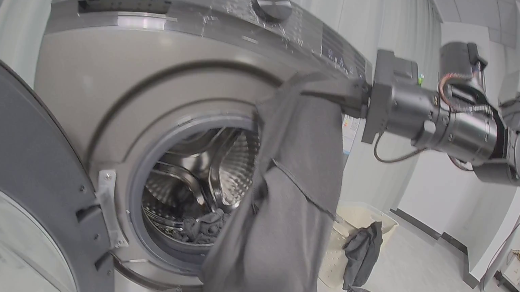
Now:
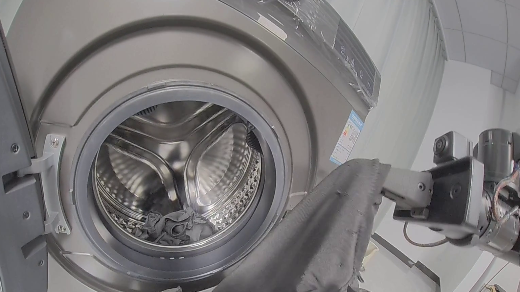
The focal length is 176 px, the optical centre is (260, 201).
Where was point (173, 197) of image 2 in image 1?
[201, 201]
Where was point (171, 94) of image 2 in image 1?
[197, 127]
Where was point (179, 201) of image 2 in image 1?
[207, 204]
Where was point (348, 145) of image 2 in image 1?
[351, 134]
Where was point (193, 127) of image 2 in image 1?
[209, 138]
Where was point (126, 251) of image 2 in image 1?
[174, 253]
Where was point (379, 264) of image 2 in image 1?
[403, 239]
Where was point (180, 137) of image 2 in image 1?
[200, 149]
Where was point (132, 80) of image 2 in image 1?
[164, 120]
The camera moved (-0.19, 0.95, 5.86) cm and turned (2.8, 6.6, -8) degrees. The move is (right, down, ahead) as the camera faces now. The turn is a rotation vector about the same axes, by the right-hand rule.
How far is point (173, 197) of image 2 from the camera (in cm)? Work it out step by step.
Match in image 1: (201, 201)
Lens distortion: too large to triangulate
Depth by eye ≈ 51.8 cm
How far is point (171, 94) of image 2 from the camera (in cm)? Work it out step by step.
Match in image 1: (197, 127)
Lens distortion: too large to triangulate
Depth by eye ≈ 15.9 cm
